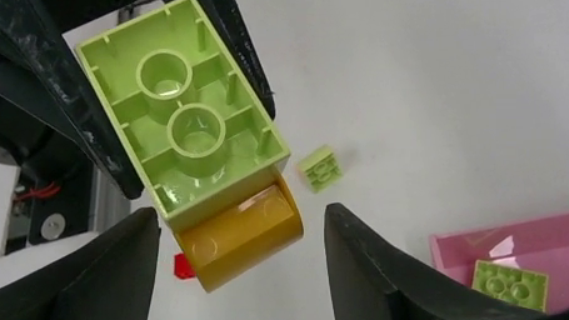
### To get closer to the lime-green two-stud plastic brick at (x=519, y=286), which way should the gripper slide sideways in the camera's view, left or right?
right

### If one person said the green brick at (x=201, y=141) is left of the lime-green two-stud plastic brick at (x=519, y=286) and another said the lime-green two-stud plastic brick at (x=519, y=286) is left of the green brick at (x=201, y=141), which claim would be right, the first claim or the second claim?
the first claim

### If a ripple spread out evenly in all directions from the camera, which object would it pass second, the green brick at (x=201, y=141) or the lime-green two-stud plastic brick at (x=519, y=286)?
the lime-green two-stud plastic brick

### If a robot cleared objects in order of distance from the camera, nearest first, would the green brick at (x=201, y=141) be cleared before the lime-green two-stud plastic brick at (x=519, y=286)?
yes

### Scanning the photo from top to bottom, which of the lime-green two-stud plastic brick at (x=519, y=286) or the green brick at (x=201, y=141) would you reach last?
the lime-green two-stud plastic brick

